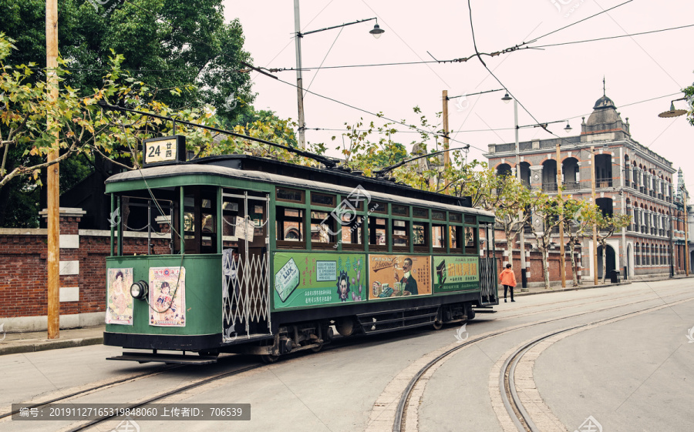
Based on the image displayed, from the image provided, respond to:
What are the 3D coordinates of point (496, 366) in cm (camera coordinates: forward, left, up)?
(980, -233, -235)

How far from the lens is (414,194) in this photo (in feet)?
48.1

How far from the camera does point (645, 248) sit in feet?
222

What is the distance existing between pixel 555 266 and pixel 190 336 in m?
42.1

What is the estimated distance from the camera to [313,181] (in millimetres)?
11336

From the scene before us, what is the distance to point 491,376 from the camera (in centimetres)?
896

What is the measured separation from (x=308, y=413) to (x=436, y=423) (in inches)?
55.3

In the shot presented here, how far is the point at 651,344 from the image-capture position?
41.5 ft

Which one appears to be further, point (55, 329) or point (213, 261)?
point (55, 329)

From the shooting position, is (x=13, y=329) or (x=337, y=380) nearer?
(x=337, y=380)

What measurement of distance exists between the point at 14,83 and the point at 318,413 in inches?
346

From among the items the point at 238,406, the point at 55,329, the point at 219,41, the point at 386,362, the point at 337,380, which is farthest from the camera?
the point at 219,41

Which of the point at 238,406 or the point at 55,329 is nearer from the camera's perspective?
the point at 238,406

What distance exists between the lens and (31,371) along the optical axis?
403 inches

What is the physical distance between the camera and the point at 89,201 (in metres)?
20.8

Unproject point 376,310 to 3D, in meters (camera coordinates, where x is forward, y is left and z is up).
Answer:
(12.75, -0.60, -1.92)

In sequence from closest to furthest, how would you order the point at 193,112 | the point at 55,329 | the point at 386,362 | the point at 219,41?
the point at 386,362 → the point at 55,329 → the point at 193,112 → the point at 219,41

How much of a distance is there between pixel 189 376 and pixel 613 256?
61.3m

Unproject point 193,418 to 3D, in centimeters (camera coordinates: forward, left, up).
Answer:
(677, 165, -218)

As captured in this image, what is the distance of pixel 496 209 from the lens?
34375 millimetres

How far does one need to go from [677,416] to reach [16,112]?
12.7 m

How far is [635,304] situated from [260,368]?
18990 mm

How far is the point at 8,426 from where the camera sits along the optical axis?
6520mm
